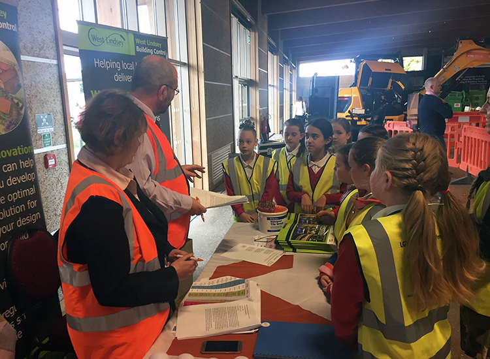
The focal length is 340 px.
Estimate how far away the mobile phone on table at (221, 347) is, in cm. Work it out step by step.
Opposite edges: (201, 346), (242, 346)
Actual span ≈ 12.6 cm
Span in the image = 242 - 201 = 41 px
Depth = focal length * actual span / span in the image = 340 * 12.6 / 41 = 104.5 cm
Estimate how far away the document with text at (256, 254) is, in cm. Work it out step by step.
Opposite edges: (221, 256), (283, 252)
Actual span ≈ 31.5 cm
Span in the image = sqrt((283 - 221)^2 + (256 - 252)^2) = 62 px
Depth = focal length * actual span / span in the image = 340 * 31.5 / 62 = 172.7 cm
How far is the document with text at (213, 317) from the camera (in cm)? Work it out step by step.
Opposite edges: (176, 323), (260, 314)
Actual span ≈ 29.2 cm
Span in the image = sqrt((260 - 176)^2 + (323 - 314)^2) = 84 px
Depth = focal length * actual span / span in the image = 340 * 29.2 / 84 = 118.2 cm
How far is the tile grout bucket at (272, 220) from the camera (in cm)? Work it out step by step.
Opposite edges: (257, 217), (286, 217)
Actual span ≈ 16.5 cm
Span in the image = 286 - 257 = 29 px
Depth = focal length * actual span / span in the image = 340 * 16.5 / 29 = 193.4 cm
